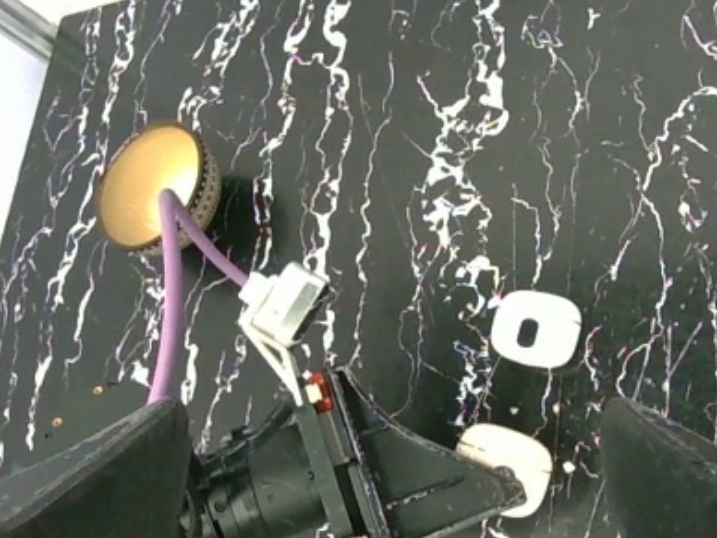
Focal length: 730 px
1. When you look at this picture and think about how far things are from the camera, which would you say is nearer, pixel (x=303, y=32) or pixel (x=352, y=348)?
pixel (x=352, y=348)
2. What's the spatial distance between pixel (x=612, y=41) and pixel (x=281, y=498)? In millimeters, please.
approximately 374 millimetres
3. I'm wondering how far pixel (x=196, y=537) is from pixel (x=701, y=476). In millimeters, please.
approximately 309 millimetres
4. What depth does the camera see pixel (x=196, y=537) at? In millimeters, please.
approximately 356 millimetres
